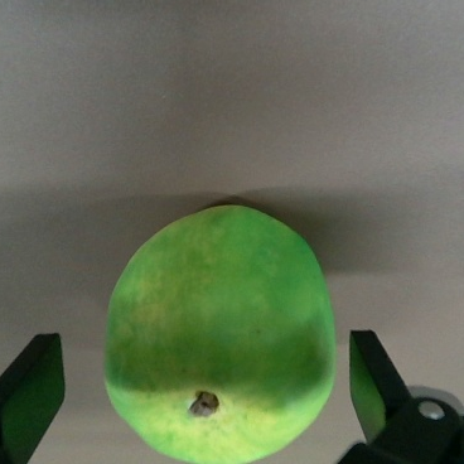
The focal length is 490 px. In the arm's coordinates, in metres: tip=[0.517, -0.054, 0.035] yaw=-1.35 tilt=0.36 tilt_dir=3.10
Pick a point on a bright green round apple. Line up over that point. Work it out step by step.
Bright green round apple: pixel (220, 351)
Going straight down, the gripper lands at: (206, 340)
Gap right in the picture: about 0.008 m
Gap up in the picture: about 0.019 m (as if seen from straight overhead; perspective puts the point's pixel below the landing spot)
Picture right, in the arm's axes = (cos(yaw), sin(yaw)) = (cos(-1.35), sin(-1.35)) = (0.219, -0.976)
Picture up, in the arm's axes = (-sin(yaw), cos(yaw)) = (0.976, 0.219)
Move = gap right * picture right + gap up * picture up = 0.008 * (0.219, -0.976) + 0.019 * (0.976, 0.219) = (0.020, -0.004) m
Target = tip + move = (0.517, -0.054) + (0.020, -0.004) = (0.537, -0.058) m
Length of the move = sqrt(0.020^2 + (-0.004)^2) = 0.02040 m
Lined up before the move (within 0.02 m)? 0.02040 >= 0.02, so no
